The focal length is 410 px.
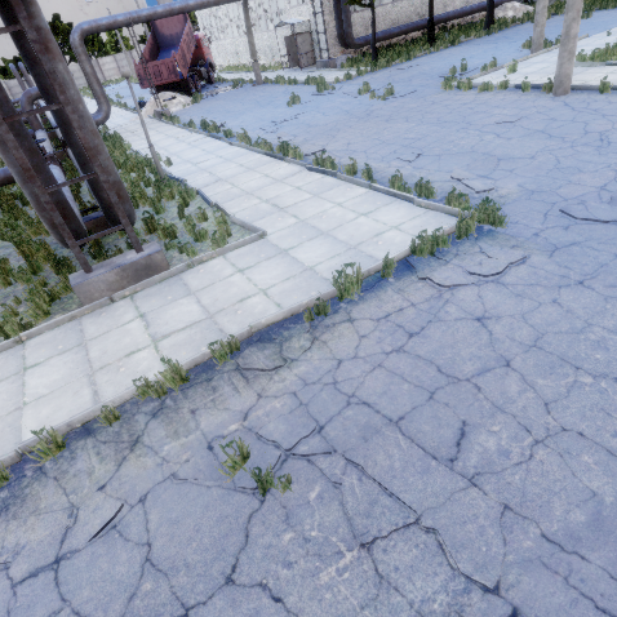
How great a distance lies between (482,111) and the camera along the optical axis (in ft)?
45.2

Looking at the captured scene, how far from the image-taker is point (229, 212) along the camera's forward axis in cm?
1045

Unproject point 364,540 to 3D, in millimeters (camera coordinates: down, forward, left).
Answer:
(2030, 3510, -491)

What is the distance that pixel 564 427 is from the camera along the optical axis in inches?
159

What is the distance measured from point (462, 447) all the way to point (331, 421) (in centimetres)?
143

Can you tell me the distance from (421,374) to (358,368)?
797 mm

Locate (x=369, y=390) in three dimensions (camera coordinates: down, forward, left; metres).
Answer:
(1.00, 4.95, -0.74)

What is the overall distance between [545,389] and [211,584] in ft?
12.7

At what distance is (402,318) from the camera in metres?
5.95

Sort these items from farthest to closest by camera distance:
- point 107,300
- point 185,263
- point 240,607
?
1. point 185,263
2. point 107,300
3. point 240,607

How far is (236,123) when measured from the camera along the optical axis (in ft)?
67.8

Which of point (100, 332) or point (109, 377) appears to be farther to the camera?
point (100, 332)

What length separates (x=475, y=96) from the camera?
15591 mm

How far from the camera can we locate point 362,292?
6.68 metres

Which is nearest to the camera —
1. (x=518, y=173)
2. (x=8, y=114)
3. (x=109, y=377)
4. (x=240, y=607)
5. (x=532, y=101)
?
(x=240, y=607)

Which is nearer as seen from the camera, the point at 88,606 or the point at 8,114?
the point at 88,606

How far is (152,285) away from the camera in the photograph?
834 centimetres

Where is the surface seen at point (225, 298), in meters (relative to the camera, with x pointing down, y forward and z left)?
(-0.16, 7.37, 1.48)

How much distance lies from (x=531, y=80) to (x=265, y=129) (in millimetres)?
10462

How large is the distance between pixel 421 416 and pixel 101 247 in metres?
9.15

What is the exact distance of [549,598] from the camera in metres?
2.95

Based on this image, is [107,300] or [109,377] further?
[107,300]

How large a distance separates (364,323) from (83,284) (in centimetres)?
534
